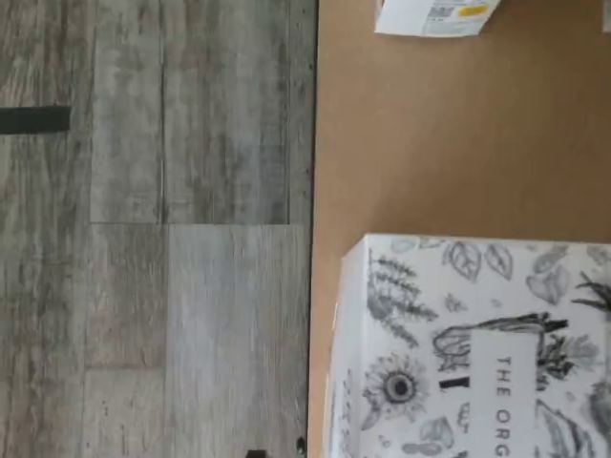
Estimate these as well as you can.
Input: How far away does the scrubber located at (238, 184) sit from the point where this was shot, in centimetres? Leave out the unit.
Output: can't see any scrubber
